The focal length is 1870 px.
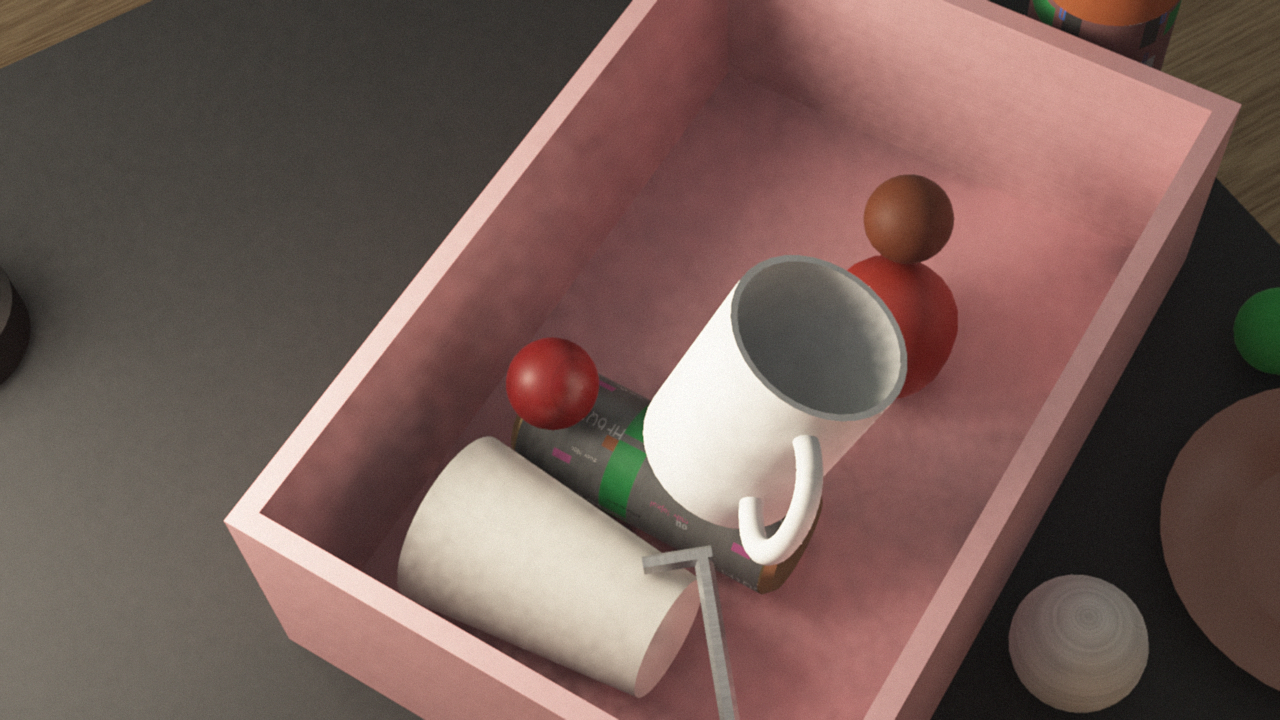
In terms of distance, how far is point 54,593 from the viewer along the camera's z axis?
84.4 centimetres

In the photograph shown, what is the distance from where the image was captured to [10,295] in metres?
0.890

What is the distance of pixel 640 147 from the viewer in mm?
911

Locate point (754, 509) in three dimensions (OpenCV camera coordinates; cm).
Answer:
(4.6, 6.0, 74.4)

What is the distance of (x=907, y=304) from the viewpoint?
2.691 feet

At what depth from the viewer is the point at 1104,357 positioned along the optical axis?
0.762m

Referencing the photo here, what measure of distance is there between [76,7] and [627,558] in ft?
4.169

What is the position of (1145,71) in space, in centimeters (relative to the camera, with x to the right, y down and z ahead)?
(22.0, -12.6, 81.3)

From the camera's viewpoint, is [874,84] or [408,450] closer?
[408,450]

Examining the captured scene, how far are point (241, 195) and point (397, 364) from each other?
221mm

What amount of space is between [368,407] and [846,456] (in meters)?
0.225

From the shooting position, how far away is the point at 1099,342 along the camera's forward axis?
0.745m

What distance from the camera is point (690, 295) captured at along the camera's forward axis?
0.904m

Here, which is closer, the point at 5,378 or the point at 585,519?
the point at 585,519

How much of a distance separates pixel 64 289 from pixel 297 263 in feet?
0.382

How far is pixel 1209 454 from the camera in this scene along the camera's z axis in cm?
83.5
